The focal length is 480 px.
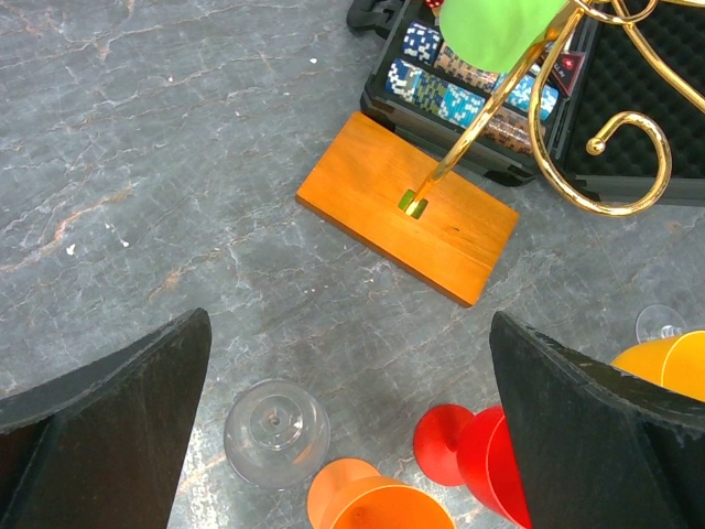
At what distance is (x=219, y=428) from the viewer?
1.399 feet

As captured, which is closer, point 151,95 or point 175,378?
point 175,378

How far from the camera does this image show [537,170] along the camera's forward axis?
49.8 cm

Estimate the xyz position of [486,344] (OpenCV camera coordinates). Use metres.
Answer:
(0.139, 0.083, 0.490)

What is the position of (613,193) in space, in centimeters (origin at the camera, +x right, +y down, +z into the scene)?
(26.4, -7.2, 47.6)

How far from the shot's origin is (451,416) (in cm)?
46.1

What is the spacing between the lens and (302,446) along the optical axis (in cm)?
23.8

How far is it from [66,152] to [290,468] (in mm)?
402

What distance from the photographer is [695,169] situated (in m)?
0.438

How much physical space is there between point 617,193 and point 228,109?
0.411m

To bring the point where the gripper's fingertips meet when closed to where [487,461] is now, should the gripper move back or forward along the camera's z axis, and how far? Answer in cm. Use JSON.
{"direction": "forward", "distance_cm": 14.8}

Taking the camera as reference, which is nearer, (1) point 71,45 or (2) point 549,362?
(2) point 549,362

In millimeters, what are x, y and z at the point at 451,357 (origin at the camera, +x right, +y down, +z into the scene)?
(100, 94, 480)

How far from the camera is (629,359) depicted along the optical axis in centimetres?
37.4

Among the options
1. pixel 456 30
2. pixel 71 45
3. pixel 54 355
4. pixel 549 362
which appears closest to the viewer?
pixel 549 362

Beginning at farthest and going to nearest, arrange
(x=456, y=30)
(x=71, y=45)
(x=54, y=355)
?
(x=71, y=45), (x=54, y=355), (x=456, y=30)

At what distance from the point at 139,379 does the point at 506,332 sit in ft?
0.309

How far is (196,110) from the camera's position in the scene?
0.503 metres

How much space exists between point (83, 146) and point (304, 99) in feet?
0.757

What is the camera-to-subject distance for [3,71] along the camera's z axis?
47.8 centimetres

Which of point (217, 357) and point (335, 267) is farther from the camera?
point (335, 267)

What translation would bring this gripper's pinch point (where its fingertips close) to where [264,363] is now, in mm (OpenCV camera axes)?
(-82, 74, 299)

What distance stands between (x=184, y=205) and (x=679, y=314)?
560 mm

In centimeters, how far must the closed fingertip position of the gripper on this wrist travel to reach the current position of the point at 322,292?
32.7

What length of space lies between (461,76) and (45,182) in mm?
429

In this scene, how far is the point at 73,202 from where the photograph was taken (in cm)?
45.6

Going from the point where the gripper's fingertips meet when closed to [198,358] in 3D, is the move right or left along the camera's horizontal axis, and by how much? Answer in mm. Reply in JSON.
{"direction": "left", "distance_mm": 45}
